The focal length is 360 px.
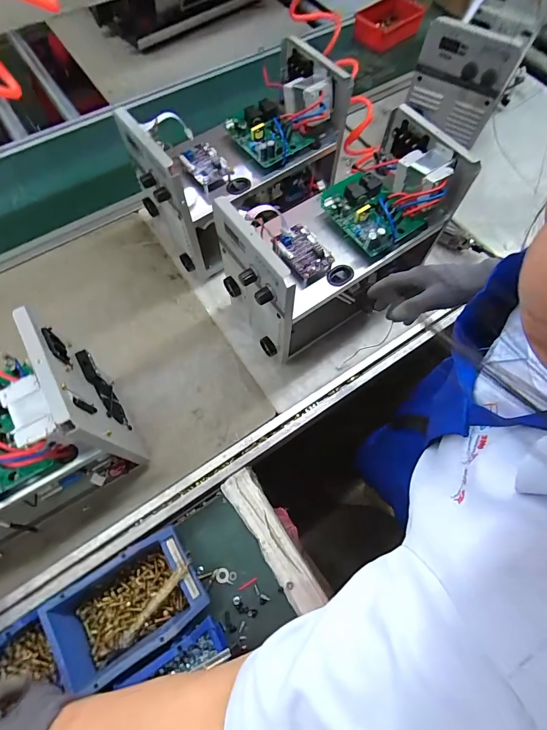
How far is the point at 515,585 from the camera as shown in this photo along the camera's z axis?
16.5 centimetres

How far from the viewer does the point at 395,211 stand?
1.868ft

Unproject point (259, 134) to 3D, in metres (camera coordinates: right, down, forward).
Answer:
(-0.025, -0.419, 0.650)

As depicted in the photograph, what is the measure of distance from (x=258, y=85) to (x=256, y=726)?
1346 mm

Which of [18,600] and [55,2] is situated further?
[18,600]

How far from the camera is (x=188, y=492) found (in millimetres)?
614

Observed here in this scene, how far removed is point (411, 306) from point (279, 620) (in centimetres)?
48.1

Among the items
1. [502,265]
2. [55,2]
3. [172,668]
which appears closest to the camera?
[502,265]

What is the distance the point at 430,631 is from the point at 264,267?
1.331 feet

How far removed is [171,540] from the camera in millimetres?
533

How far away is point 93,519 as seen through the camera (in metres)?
0.60

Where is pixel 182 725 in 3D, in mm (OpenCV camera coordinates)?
(-71, 282, 279)

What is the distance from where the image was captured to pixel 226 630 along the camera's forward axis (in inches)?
20.46

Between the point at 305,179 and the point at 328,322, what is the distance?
31.3 cm

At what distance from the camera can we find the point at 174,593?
20.20 inches

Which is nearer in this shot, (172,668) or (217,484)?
(172,668)

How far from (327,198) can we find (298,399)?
357 millimetres

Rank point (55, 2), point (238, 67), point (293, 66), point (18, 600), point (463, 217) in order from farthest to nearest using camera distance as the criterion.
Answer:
1. point (238, 67)
2. point (463, 217)
3. point (293, 66)
4. point (18, 600)
5. point (55, 2)

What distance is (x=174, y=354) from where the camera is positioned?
2.295 feet

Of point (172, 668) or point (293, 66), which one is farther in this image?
point (293, 66)

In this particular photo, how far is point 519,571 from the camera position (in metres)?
0.17

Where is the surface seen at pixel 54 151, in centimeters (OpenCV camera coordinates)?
(-57.5, -55.9, 93.6)

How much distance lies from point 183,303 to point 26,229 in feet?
1.53
